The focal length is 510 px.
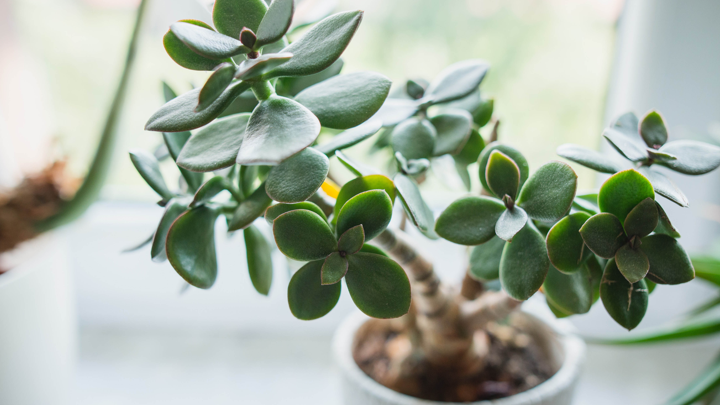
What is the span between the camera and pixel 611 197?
0.78 feet

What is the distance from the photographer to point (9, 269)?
0.55m

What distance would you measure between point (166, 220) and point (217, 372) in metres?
0.50

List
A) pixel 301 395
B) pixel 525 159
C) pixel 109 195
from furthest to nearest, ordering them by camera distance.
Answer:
pixel 109 195 > pixel 301 395 > pixel 525 159

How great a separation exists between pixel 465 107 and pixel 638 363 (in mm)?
562

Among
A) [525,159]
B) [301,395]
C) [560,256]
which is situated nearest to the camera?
[560,256]

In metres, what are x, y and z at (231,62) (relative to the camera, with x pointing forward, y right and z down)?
(0.25, -0.06, -0.07)

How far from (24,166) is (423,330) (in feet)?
1.82

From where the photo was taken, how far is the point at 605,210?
24 cm

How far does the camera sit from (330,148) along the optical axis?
0.88 ft

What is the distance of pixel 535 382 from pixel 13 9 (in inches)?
34.3

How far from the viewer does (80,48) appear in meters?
0.82

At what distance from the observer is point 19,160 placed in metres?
0.84

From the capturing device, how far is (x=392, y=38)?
0.77m

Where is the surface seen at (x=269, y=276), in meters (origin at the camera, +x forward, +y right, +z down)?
(0.31, -0.05, 0.04)

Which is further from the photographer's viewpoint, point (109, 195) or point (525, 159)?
point (109, 195)

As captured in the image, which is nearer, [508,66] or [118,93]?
[118,93]

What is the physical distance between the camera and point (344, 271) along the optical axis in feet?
0.79

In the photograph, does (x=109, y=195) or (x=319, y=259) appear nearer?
(x=319, y=259)

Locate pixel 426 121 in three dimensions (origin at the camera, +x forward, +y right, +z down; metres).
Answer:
(0.33, 0.04, -0.05)

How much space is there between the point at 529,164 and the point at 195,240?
0.62 ft

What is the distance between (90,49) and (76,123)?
0.13 metres

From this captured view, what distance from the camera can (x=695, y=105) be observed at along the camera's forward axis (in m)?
0.62
